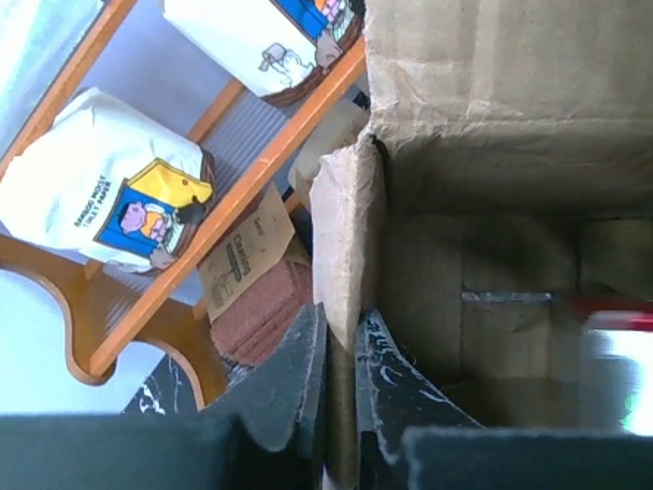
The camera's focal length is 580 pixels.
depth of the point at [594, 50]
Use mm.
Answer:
119 millimetres
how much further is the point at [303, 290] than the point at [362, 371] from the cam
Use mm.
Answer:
401 millimetres
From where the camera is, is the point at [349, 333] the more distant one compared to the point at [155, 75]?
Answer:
no
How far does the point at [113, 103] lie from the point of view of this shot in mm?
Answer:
430 millimetres
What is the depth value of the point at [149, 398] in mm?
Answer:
719 millimetres
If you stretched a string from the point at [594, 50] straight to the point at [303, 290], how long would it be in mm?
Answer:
402 millimetres
